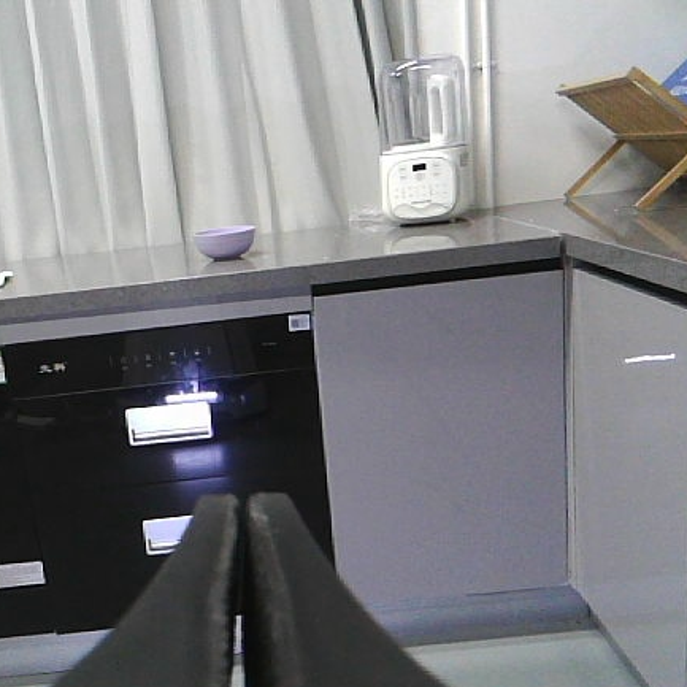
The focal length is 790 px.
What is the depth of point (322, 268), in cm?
143.5
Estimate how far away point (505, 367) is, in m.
1.45
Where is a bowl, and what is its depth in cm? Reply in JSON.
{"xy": [224, 241], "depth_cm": 157.8}
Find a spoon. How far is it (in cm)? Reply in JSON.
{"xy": [2, 280], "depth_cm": 165.6}
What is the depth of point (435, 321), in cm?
142.4
